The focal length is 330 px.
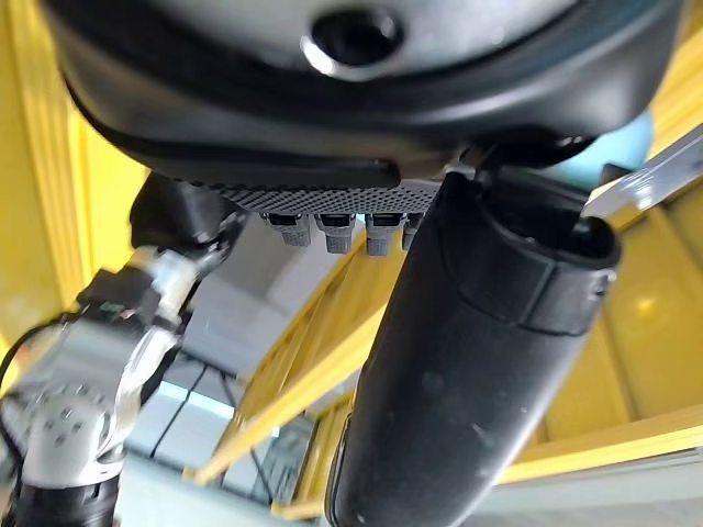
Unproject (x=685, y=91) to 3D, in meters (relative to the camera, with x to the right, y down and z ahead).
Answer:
(0.202, -0.120, 0.207)

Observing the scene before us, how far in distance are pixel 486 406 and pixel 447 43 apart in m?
0.061

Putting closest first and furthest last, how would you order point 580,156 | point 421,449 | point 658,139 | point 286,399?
point 580,156 < point 421,449 < point 658,139 < point 286,399

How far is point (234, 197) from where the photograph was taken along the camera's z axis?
0.297 feet

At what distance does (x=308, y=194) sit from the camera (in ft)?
0.283

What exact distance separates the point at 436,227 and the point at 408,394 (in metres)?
0.036

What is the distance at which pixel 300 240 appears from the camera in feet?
0.477

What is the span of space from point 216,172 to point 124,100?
0.017 m

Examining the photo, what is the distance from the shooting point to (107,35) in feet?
0.126

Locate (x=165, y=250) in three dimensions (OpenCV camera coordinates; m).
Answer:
(-0.184, -0.027, 0.303)

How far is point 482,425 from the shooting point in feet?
0.223

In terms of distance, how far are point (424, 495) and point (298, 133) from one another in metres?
0.083

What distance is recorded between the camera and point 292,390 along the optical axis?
0.589m

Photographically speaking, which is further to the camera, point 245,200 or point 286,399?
point 286,399

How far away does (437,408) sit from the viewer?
69 millimetres

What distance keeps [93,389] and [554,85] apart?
1.016 ft

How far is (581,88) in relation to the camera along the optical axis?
0.041 meters

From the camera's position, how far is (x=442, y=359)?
0.064 metres

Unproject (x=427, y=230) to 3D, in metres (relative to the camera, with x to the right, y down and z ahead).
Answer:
(0.011, -0.010, 0.064)

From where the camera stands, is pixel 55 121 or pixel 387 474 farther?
pixel 55 121

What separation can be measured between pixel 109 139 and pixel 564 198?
7.8 centimetres

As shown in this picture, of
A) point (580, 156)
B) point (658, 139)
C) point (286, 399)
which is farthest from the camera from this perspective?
point (286, 399)
